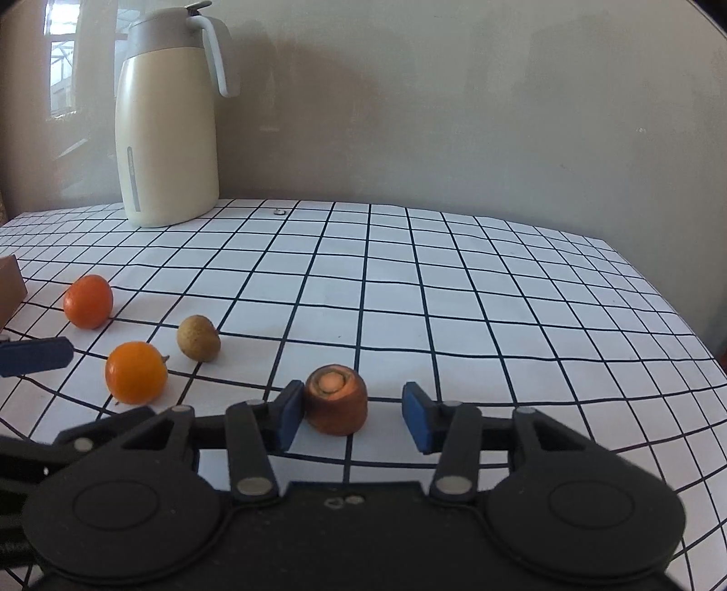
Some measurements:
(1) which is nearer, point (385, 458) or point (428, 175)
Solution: point (385, 458)
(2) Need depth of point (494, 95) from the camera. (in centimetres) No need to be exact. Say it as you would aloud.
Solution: thirty-six centimetres
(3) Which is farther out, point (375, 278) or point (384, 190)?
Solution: point (384, 190)
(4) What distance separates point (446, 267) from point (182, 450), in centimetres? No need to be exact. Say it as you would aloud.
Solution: twenty-eight centimetres
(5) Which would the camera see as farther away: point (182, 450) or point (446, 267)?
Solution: point (446, 267)
